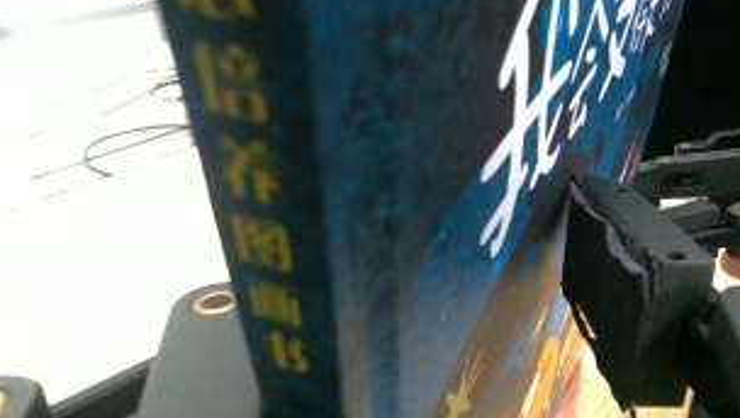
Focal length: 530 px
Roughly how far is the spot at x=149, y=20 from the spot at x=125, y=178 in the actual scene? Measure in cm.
Around 149.9 cm, point to point.

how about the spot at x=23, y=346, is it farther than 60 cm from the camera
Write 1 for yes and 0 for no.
0

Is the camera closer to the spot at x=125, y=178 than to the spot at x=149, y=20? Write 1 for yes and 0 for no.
1

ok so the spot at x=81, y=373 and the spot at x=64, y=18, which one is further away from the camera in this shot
Farther: the spot at x=64, y=18

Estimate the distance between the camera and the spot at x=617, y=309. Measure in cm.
It's 8.4 cm away.

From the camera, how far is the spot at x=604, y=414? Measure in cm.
Approximately 27.7 cm.

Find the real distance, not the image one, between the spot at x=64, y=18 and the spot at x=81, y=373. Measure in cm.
They're about 161.8 cm apart.

